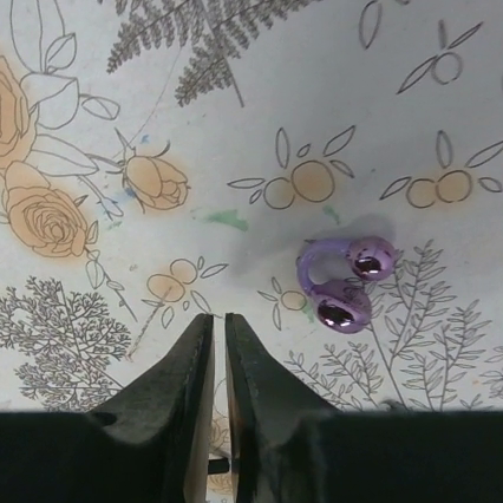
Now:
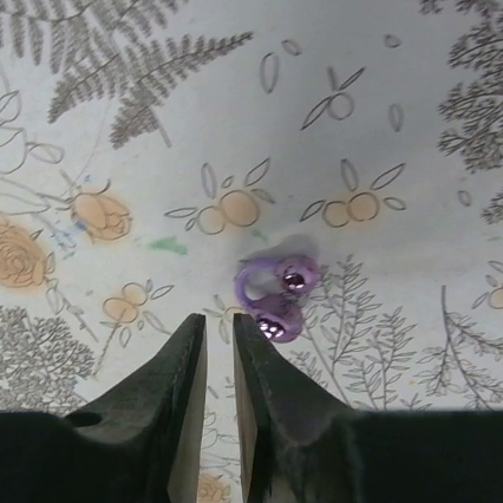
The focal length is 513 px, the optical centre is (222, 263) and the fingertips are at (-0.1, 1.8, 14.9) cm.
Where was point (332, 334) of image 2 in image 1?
[396, 325]
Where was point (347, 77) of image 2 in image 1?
[460, 33]
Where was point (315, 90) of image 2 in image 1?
[420, 47]
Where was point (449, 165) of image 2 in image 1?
out of view
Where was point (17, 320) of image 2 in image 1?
[50, 293]
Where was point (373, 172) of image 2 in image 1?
[472, 148]
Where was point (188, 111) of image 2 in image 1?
[269, 66]
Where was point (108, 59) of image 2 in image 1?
out of view
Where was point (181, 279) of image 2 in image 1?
[237, 257]
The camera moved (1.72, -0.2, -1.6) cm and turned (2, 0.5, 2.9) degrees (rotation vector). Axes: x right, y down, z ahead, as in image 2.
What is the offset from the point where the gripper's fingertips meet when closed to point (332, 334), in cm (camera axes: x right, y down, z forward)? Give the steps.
In image 1: (396, 325)
Lens distortion: small
With the camera's turn undone = (396, 325) rotated by (-2, -0.5, -2.9) degrees = (395, 334)
Parallax in x = 395 - 332 = 63 px
Pixels from centre = 395 - 222 = 173 px
Depth = (focal length × move right - pixels from centre × move ahead) / parallax = (513 × 1.72 - 173 × (-1.6)) / 63 = (882.36 - (-276.8)) / 63 = 1159.16 / 63 = 18.4 cm
Right of the camera = (x - centre x) × depth / focal length = (332 - 222) × 18.4 / 513 = 3.9 cm
Down from the camera = (y - centre y) × depth / focal length = (334 - 263) × 18.4 / 513 = 2.5 cm
From the fingertips = (right, down, depth) - fingertips = (3.9, 2.5, 18.4) - (-0.1, 1.8, 14.9) = (4.0, 0.7, 3.5) cm
Is that point where the fingertips would close? no
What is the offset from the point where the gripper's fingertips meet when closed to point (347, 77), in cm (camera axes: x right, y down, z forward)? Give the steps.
In image 1: (460, 33)
Lens distortion: small
With the camera's turn undone = (460, 33) rotated by (-2, -0.5, -2.9) degrees = (440, 44)
Parallax in x = 440 - 347 = 93 px
Pixels from centre = 440 - 222 = 218 px
Depth = (focal length × move right - pixels from centre × move ahead) / parallax = (513 × 1.72 - 218 × (-1.6)) / 93 = (882.36 - (-348.8)) / 93 = 1231.16 / 93 = 13.2 cm
Right of the camera = (x - centre x) × depth / focal length = (347 - 222) × 13.2 / 513 = 3.2 cm
Down from the camera = (y - centre y) × depth / focal length = (77 - 263) × 13.2 / 513 = -4.8 cm
From the fingertips = (right, down, depth) - fingertips = (3.2, -4.8, 13.2) - (-0.1, 1.8, 14.9) = (3.3, -6.6, -1.7) cm
Is that point where the fingertips would close? no
